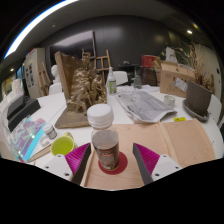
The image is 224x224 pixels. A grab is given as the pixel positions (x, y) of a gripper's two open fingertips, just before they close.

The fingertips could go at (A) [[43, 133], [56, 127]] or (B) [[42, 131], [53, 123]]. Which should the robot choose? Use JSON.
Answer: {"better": "A", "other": "slips"}

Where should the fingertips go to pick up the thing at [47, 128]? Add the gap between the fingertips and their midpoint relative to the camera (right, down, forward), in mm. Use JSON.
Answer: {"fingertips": [[44, 135], [55, 127]], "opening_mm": 81, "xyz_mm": [-302, 97, 332]}

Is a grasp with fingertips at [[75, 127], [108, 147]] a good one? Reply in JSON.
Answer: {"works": false, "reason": "slips"}

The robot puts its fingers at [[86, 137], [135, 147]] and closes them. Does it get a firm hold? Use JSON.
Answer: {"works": false, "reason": "slips"}

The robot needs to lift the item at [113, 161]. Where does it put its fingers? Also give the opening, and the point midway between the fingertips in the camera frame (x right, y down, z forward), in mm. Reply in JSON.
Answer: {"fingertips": [[84, 130], [121, 123]], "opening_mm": 62, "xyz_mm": [-15, 25, 139]}

